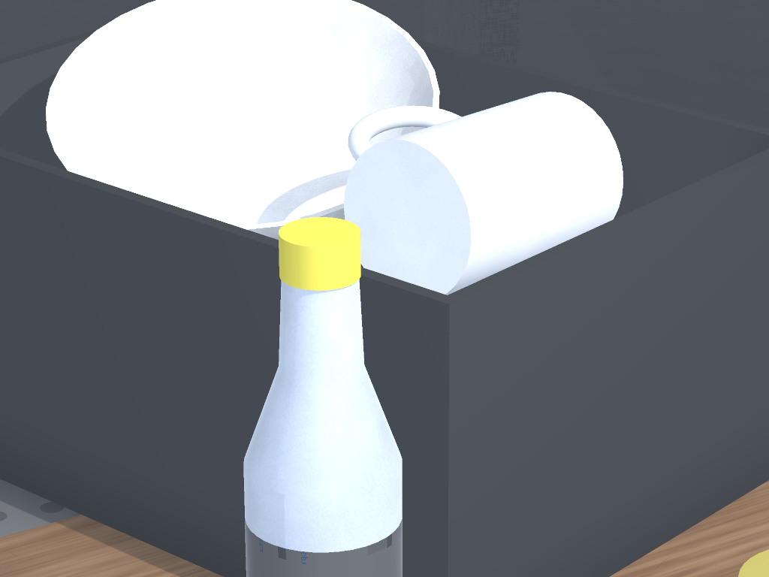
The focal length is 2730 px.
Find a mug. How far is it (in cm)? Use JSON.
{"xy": [478, 187], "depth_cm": 118.1}
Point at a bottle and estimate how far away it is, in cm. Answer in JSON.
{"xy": [322, 426], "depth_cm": 100.3}
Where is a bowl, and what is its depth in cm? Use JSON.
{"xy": [234, 104], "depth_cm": 137.6}
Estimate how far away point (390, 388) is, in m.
1.127
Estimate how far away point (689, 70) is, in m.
3.888
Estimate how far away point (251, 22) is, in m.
1.380
